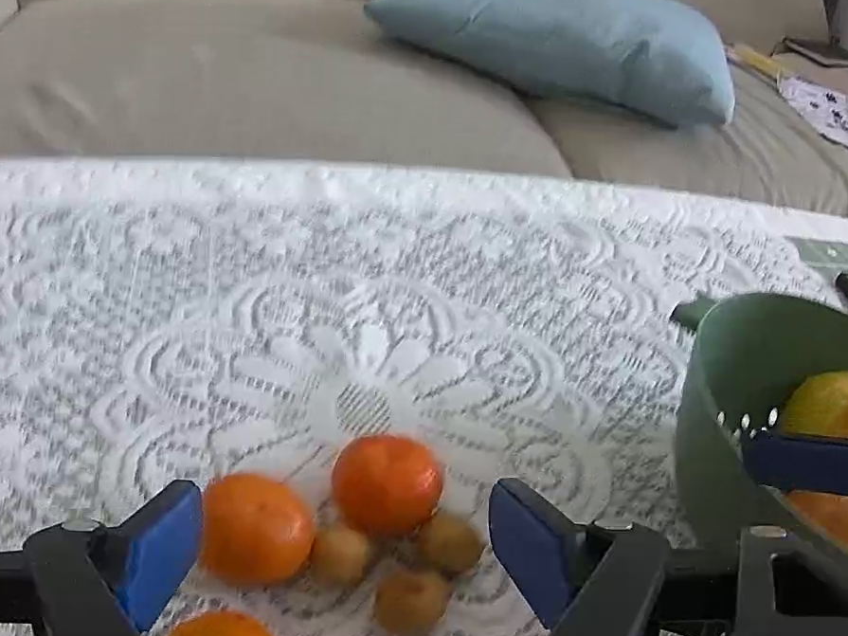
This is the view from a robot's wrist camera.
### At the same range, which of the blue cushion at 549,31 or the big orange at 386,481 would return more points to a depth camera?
the blue cushion

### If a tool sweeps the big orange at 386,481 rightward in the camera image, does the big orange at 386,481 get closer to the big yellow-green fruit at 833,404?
yes

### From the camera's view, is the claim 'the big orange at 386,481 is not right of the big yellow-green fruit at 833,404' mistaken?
no

